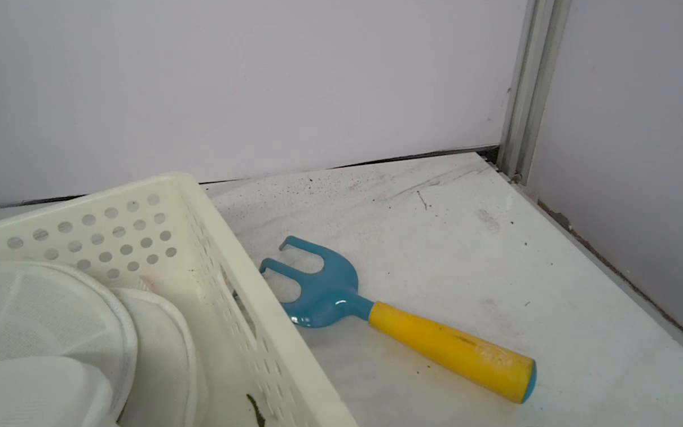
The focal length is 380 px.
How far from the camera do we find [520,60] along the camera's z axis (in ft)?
1.472

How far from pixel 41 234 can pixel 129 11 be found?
21.4 centimetres

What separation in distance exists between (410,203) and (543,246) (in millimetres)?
128

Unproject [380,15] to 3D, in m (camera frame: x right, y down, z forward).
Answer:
(0.039, -0.188, 0.402)

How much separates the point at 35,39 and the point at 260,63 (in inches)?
8.09

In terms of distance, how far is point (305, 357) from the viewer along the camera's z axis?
0.150 metres

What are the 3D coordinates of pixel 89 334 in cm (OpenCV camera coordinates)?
(-16.0, 7.2, 23.2)

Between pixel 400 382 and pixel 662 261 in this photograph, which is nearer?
pixel 400 382

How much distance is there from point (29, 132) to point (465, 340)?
453 millimetres

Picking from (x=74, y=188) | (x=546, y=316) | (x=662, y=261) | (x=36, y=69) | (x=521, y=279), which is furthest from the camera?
(x=74, y=188)

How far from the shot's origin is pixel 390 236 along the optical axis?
0.353 meters

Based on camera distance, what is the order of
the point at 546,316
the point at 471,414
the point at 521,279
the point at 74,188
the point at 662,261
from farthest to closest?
1. the point at 74,188
2. the point at 662,261
3. the point at 521,279
4. the point at 546,316
5. the point at 471,414

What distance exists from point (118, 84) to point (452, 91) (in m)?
0.363

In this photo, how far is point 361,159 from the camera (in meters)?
0.475

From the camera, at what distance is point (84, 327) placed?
235 mm

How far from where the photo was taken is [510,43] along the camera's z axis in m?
0.444

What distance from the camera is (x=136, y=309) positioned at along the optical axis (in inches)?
9.76

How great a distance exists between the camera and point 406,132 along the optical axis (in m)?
0.472

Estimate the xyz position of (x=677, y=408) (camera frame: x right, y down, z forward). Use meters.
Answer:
(0.193, 0.105, 0.218)

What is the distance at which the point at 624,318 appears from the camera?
10.72 inches

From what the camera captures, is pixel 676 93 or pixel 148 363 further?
pixel 676 93

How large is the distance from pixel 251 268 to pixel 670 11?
36.0 centimetres
